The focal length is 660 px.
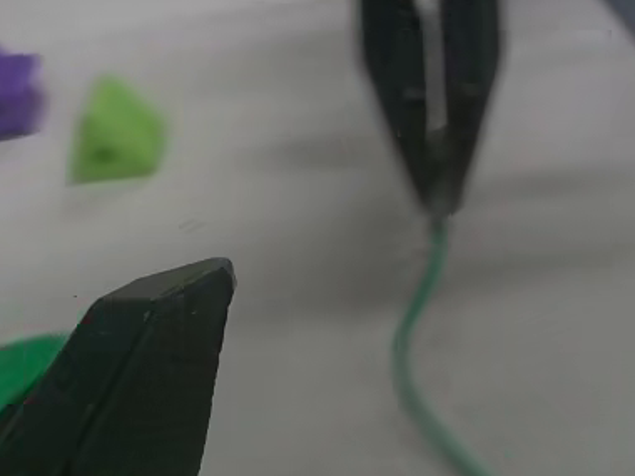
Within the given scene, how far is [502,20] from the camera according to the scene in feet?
0.483

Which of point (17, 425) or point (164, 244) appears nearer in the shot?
point (17, 425)

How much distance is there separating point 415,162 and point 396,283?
4.7 cm

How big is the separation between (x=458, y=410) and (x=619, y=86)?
0.149m

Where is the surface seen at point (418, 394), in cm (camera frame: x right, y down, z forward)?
(2.6, 4.0, 16.6)

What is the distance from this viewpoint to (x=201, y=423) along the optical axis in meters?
0.090

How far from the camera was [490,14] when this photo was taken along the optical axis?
14.7cm

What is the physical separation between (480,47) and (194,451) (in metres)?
0.106

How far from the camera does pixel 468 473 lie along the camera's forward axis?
0.491 ft

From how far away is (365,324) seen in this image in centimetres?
18.4

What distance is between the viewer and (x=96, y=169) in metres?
0.253

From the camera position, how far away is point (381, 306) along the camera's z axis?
0.613ft

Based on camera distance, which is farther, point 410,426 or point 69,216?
point 69,216

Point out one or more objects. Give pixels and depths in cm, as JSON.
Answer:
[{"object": "lime green cube", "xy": [119, 132], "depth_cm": 24.5}]

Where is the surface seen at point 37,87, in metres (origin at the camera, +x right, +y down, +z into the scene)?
(-0.120, -0.065, 0.298)

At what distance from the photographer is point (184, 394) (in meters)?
0.083

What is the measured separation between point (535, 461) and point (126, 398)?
111 millimetres

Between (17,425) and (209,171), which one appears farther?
(209,171)
